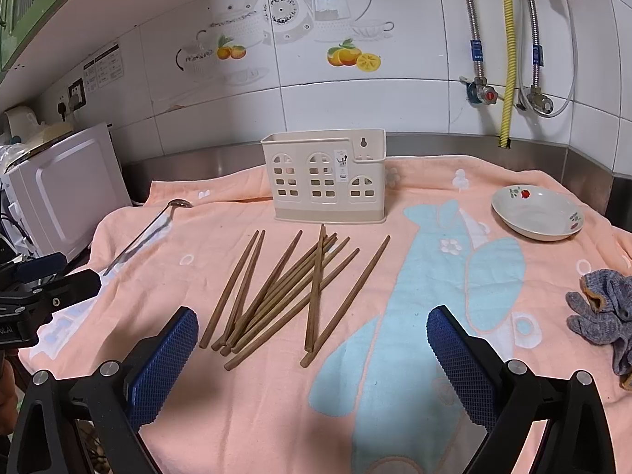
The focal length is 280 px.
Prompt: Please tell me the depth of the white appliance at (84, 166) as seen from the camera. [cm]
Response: Depth: 47 cm.

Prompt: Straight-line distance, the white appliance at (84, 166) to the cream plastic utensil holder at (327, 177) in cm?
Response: About 53 cm, straight-line.

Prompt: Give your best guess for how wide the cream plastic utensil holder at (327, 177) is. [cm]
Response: Just about 19 cm.

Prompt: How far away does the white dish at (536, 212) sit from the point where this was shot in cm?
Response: Approximately 39 cm.

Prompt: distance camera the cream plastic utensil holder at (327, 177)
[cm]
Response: About 43 cm from the camera.

